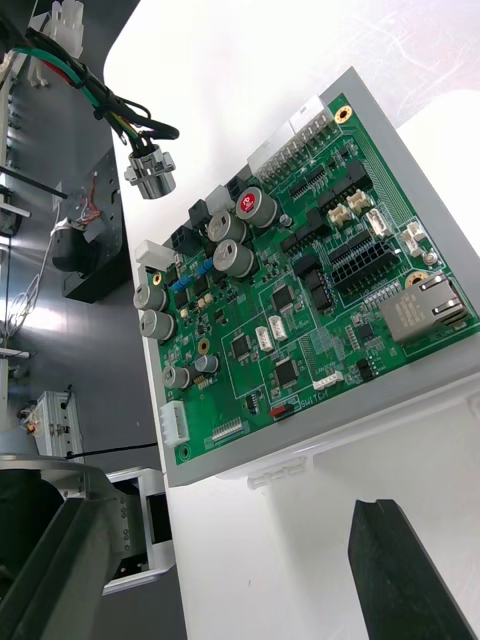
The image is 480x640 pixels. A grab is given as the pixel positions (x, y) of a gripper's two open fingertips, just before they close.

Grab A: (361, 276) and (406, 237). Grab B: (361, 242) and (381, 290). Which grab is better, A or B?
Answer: B

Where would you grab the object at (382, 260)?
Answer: [[301, 318], [440, 210]]

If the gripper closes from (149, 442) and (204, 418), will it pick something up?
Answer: Yes

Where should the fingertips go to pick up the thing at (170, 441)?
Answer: [[156, 438], [197, 410]]

